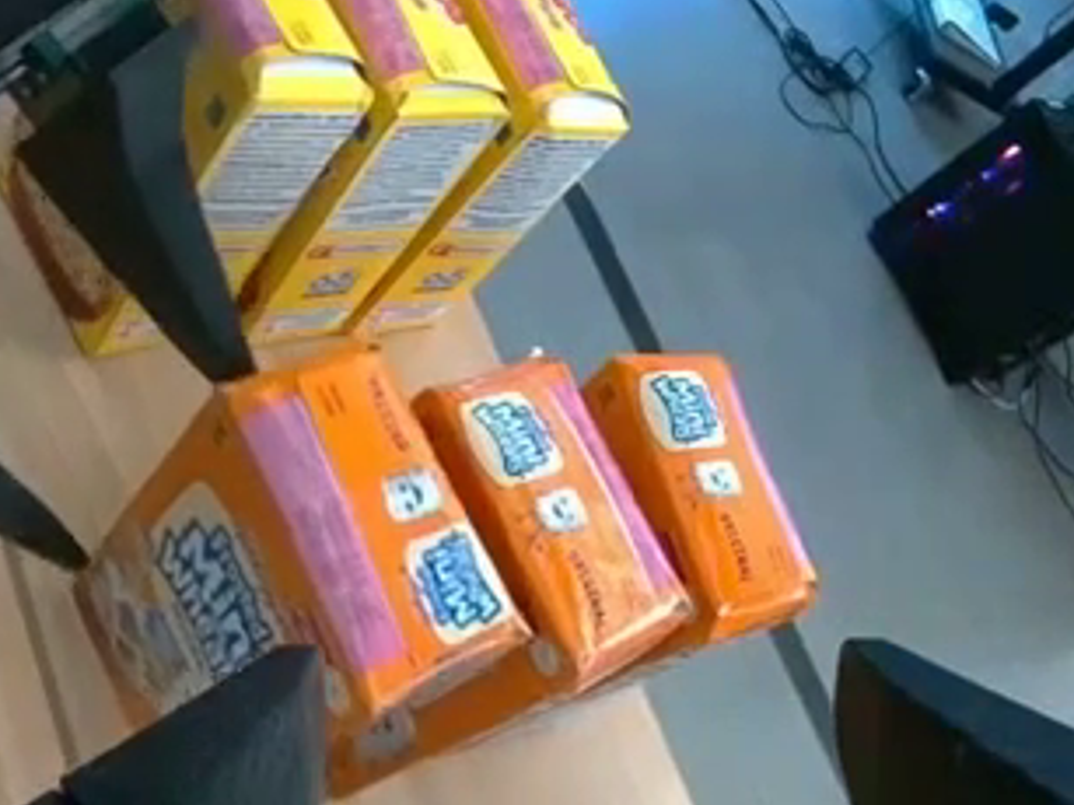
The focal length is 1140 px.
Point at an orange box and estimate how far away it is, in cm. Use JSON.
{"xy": [292, 540], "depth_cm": 21.7}
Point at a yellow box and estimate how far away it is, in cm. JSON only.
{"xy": [274, 75], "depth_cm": 26.2}
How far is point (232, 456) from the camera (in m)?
0.226
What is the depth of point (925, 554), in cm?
235.1
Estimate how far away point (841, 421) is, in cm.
240.6
